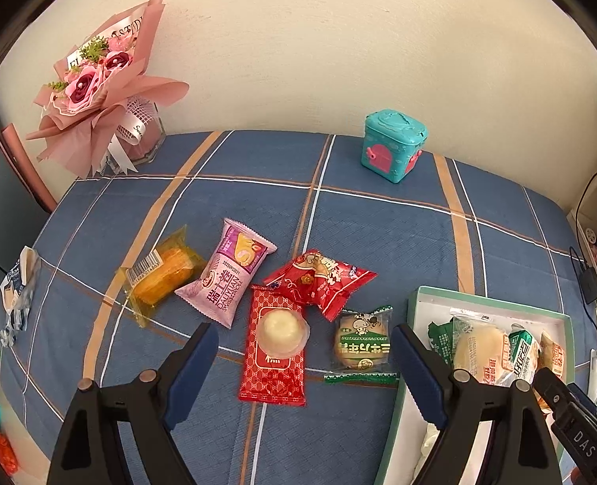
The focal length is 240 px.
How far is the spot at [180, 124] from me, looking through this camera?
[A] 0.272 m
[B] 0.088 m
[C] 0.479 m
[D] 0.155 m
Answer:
C
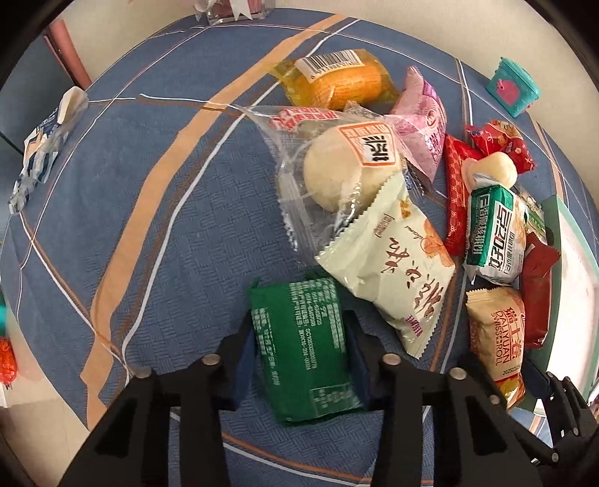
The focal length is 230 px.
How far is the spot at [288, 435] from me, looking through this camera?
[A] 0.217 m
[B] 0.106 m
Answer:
B
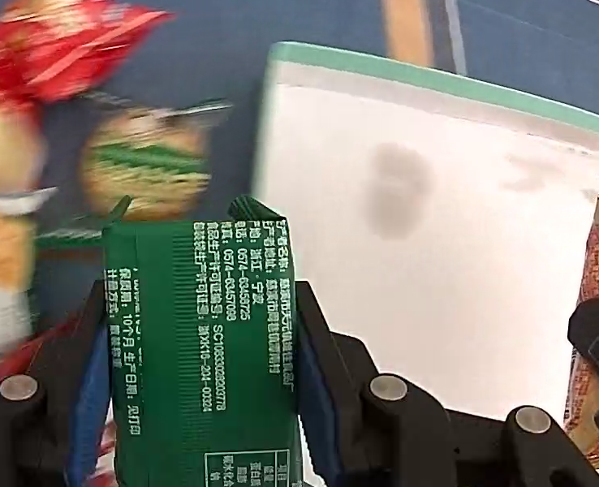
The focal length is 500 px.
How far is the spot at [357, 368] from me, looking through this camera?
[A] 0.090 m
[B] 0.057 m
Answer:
A
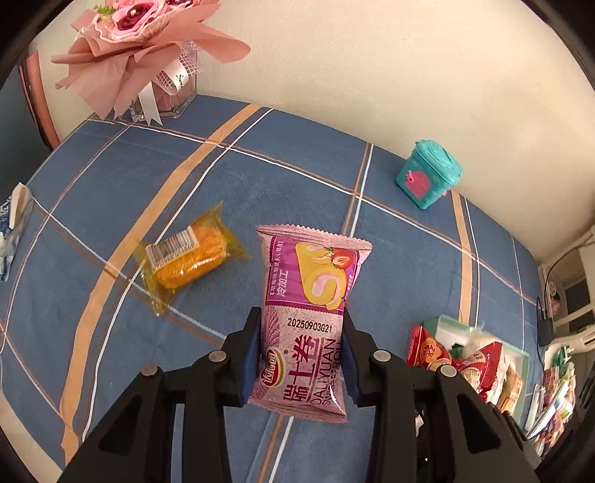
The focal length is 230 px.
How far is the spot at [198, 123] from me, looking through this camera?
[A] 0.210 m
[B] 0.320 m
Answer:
B
